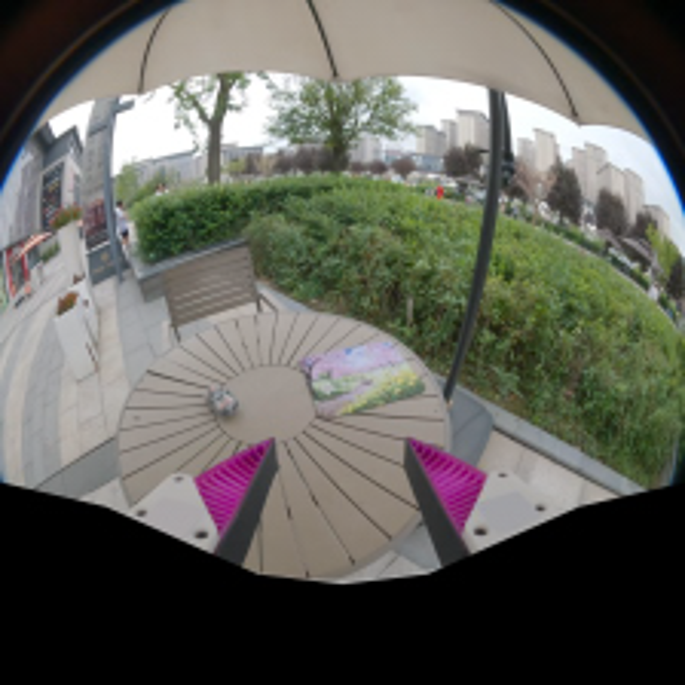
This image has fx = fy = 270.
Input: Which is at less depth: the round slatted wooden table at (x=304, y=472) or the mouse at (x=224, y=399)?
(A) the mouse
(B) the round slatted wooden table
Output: B
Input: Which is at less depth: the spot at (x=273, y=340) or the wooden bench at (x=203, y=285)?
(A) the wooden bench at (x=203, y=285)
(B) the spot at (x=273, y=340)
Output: B
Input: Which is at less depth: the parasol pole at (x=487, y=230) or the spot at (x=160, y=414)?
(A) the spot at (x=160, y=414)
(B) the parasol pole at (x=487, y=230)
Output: A
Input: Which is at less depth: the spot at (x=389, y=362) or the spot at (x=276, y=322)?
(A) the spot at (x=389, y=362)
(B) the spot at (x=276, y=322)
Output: A
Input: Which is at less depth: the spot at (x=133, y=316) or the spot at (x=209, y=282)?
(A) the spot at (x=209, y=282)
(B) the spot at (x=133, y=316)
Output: A
